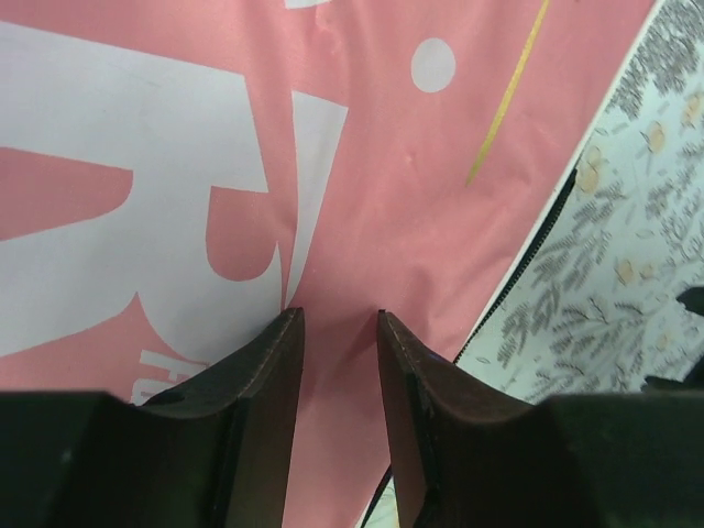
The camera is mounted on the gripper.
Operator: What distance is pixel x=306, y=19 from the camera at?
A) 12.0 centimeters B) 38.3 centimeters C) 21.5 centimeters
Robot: A)
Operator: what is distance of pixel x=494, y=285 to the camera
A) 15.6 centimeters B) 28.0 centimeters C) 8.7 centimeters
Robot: A)
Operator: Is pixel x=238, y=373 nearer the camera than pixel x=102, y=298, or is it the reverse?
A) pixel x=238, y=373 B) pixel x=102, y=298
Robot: A)
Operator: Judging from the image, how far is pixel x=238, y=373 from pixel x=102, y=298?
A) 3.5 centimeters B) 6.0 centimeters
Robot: B)
